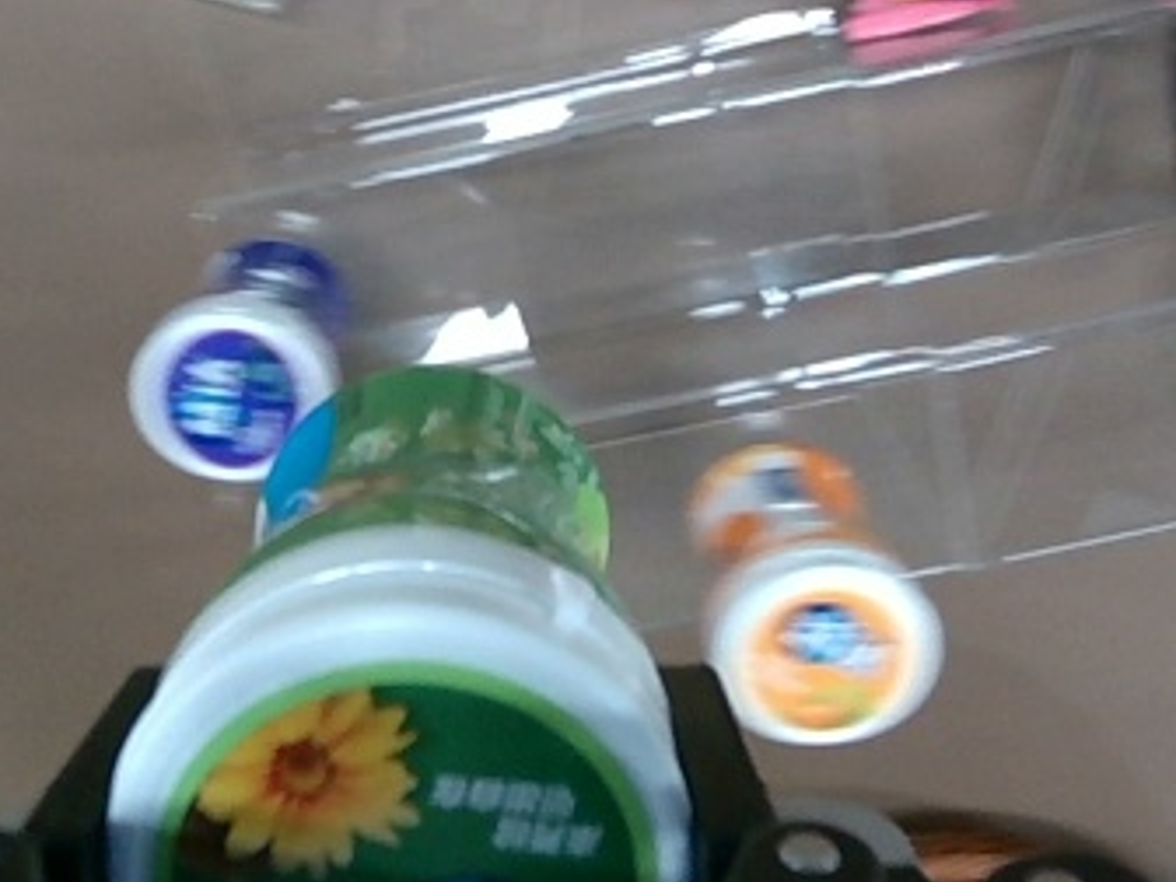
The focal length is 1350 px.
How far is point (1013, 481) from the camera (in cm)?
59.2
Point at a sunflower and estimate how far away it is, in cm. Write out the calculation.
Pixel: (313, 778)
Endpoints: (229, 826), (399, 753)
Span in the image = √((399 − 229)² + (826 − 753)²) = 185 px
Real span ≈ 1.7 cm
Depth = focal length × real span / span in the image = 1350 × 1.7 / 185 = 12.4 cm
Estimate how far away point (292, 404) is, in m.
0.401
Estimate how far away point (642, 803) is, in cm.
11.8
